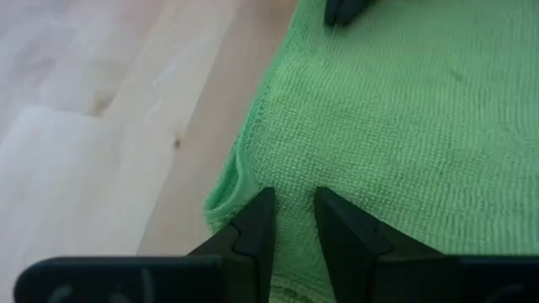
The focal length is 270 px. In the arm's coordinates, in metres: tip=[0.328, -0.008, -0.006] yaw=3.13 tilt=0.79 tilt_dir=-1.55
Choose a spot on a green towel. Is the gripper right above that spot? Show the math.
Green towel: pixel (393, 116)
Where the gripper would land: (296, 201)
Gap right in the picture ≈ 0.044 m
Gap up in the picture ≈ 0.037 m
Picture right, in the arm's axes = (cos(yaw), sin(yaw)) = (cos(3.13), sin(3.13)) = (-1.000, 0.012)
Picture up, in the arm's axes = (-sin(yaw), cos(yaw)) = (-0.012, -1.000)
Move = gap right * picture right + gap up * picture up = 0.044 * (-1.000, 0.012) + 0.037 * (-0.012, -1.000) = (-0.044, -0.036) m
New position = tip + move = (0.328, -0.008) + (-0.044, -0.036) = (0.284, -0.044) m
Distance to move = sqrt((-0.044)^2 + (-0.036)^2) = 0.057 m
Lined up (within 0.02 m)? 0.057 >= 0.02, so no
